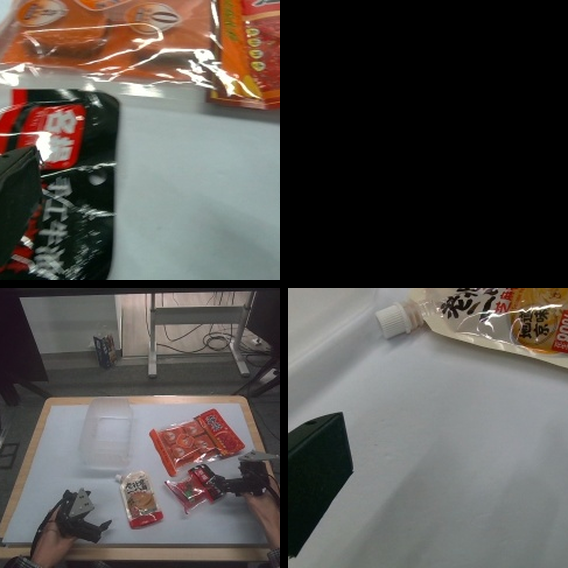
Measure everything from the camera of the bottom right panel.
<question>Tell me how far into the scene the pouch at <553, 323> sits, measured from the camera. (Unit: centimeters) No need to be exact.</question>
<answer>13</answer>
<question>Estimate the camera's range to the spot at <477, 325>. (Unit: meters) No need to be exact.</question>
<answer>0.15</answer>
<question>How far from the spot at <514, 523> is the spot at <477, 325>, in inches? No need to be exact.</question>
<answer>4</answer>
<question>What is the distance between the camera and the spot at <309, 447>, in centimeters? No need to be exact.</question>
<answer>7</answer>
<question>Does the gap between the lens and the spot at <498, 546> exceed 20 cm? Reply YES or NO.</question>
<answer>NO</answer>
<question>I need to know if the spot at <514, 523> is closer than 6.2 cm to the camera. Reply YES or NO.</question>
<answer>NO</answer>
